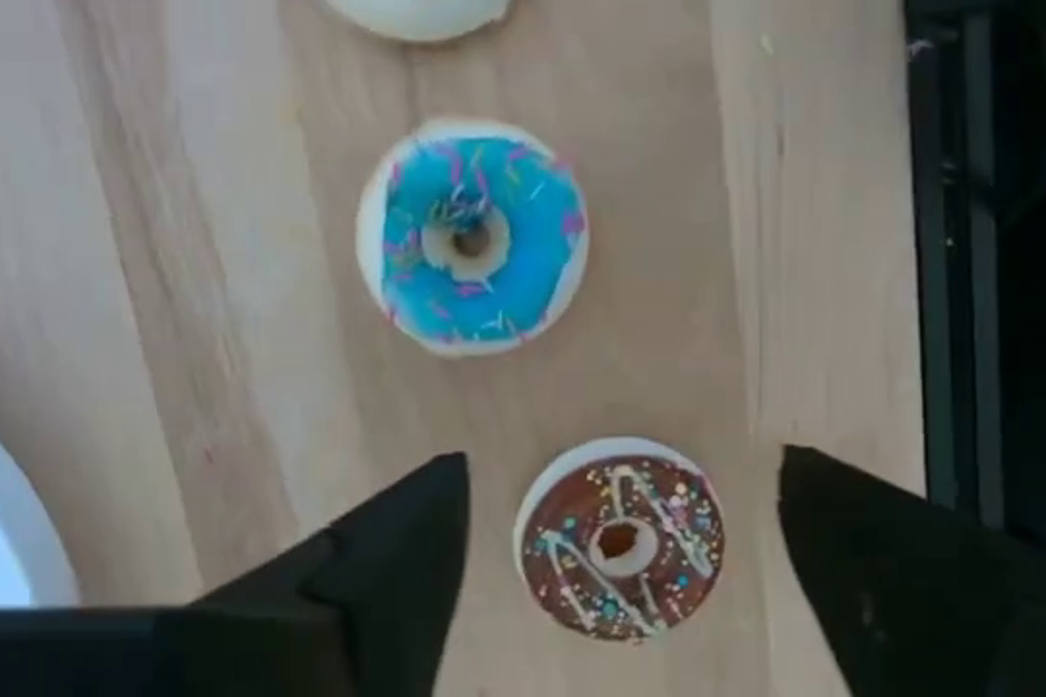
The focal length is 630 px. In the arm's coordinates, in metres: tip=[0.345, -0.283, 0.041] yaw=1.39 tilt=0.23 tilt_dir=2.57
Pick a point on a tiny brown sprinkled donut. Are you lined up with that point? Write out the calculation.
Tiny brown sprinkled donut: pixel (618, 531)
Where the gripper would land: (587, 409)
Offset right in the picture ≈ 0.006 m
Offset up in the picture ≈ -0.026 m
Picture right, in the arm's axes = (cos(yaw), sin(yaw)) = (cos(1.39), sin(1.39)) = (0.180, 0.984)
Picture up, in the arm's axes = (-sin(yaw), cos(yaw)) = (-0.984, 0.180)
Move = offset right × picture right + offset up × picture up = 0.006 × (0.180, 0.984) + (-0.026) × (-0.984, 0.180) = (0.027, 0.001) m
Target = tip + move = (0.345, -0.283) + (0.027, 0.001) = (0.372, -0.282) m
Distance to move = √(0.027² + 0.001²) = 0.027 m
Lined up (within 0.02 m)? 0.027 ≥ 0.02, so no
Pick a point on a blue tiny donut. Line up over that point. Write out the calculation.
Blue tiny donut: pixel (471, 210)
Where the gripper would land: (587, 409)
Offset right in the picture ≈ -0.026 m
Offset up in the picture ≈ 0.046 m
Picture right, in the arm's axes = (cos(yaw), sin(yaw)) = (cos(1.39), sin(1.39)) = (0.180, 0.984)
Picture up, in the arm's axes = (-sin(yaw), cos(yaw)) = (-0.984, 0.180)
Move = offset right × picture right + offset up × picture up = -0.026 × (0.180, 0.984) + 0.046 × (-0.984, 0.180) = (-0.050, -0.017) m
Target = tip + move = (0.345, -0.283) + (-0.050, -0.017) = (0.295, -0.300) m
Distance to move = √((-0.050)² + (-0.017)²) = 0.053 m
Lined up before moving (within 0.02 m)? 0.053 ≥ 0.02, so no
